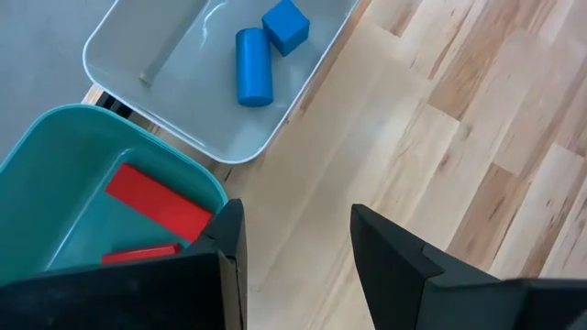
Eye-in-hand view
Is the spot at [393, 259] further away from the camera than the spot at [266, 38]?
no

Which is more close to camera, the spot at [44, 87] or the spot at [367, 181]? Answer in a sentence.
Looking at the spot at [44, 87] and the spot at [367, 181], what sits nearer the lens is the spot at [367, 181].

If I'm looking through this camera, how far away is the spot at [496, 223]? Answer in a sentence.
Seen from the camera, the spot at [496, 223] lies at a depth of 275 mm.

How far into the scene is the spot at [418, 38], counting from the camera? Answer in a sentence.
The spot at [418, 38] sits 287 mm from the camera.

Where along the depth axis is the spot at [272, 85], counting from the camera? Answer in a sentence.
The spot at [272, 85] lies at roughly 276 mm from the camera.

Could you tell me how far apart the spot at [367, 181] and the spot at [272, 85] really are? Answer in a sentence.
In the real scene, the spot at [367, 181] and the spot at [272, 85] are separated by 124 mm, point to point.

